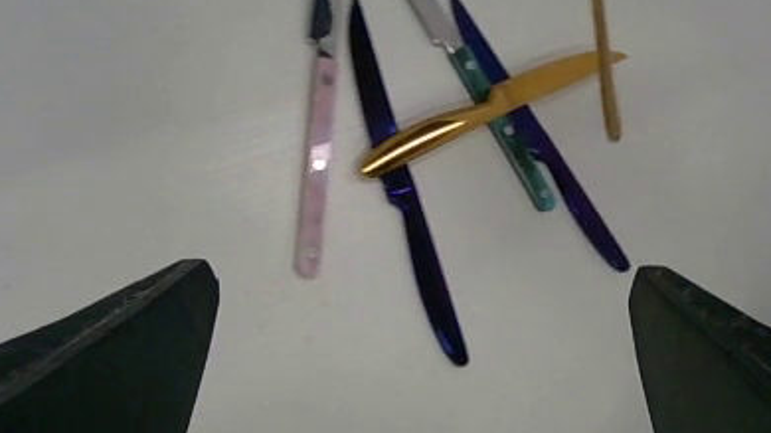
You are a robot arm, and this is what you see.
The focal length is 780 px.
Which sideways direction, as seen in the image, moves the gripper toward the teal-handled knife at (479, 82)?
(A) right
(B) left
A
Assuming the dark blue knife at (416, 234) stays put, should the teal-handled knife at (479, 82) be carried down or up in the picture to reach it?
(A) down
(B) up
A
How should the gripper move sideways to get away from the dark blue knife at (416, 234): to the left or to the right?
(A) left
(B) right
B
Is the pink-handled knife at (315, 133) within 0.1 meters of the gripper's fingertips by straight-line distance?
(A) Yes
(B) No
B
